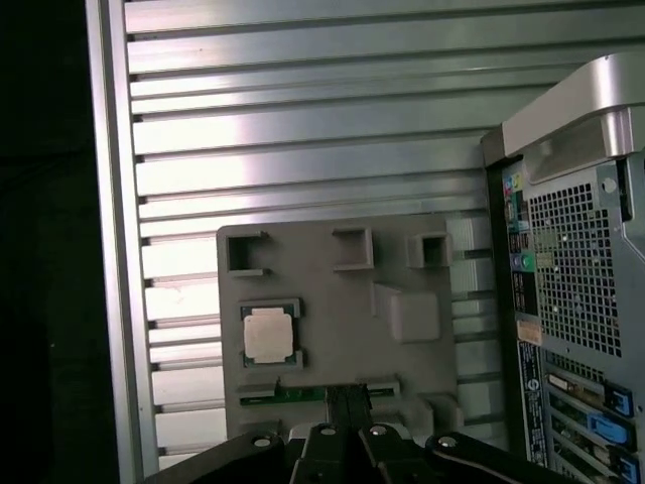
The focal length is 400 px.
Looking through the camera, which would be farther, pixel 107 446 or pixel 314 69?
pixel 107 446

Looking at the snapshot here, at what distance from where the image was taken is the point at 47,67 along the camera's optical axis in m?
1.199

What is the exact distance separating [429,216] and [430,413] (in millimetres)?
177

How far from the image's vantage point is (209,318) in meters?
0.378

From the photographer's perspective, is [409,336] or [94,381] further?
[94,381]

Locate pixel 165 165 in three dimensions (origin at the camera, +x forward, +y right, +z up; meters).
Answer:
(0.382, -0.149, 0.078)

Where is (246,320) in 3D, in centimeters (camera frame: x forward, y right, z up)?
(35.7, -6.7, -6.5)

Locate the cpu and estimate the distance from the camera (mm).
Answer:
(268, 335), 358 mm

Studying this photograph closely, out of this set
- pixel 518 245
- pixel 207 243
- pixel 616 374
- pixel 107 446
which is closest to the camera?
pixel 616 374

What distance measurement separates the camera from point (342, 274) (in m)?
0.375

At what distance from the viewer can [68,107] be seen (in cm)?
119.6

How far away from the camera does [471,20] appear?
0.389 m

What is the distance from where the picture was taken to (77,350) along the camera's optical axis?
118.9cm

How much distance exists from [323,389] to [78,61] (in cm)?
131.6

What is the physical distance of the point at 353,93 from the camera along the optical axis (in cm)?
38.7

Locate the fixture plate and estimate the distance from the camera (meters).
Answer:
(323, 304), 0.374 meters

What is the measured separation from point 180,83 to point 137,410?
1.042ft

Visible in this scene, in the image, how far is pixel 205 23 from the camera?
38.6 cm

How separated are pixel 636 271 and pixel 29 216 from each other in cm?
144.0
